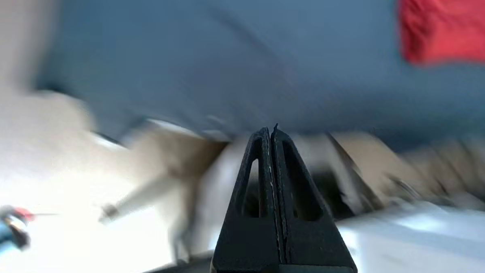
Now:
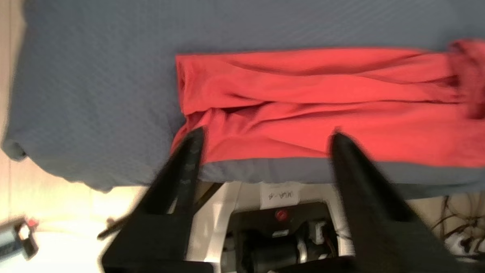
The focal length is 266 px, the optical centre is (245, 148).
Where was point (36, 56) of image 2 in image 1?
out of view
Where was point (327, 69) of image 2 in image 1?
out of view
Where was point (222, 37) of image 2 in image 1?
out of view
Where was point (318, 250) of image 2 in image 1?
hidden
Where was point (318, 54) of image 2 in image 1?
out of view
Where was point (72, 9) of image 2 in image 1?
out of view
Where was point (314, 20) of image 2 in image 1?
out of view
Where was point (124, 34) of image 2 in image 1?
out of view
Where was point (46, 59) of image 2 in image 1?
out of view
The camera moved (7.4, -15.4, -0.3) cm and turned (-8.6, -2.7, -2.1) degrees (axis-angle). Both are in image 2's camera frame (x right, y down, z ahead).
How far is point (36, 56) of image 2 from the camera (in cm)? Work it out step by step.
Same point in image 1: out of view, so can't triangulate
Depth by eye ≈ 23.2 cm
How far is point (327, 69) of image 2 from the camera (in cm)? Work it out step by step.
Same point in image 1: out of view, so can't triangulate
Depth by eye ≈ 28.8 cm
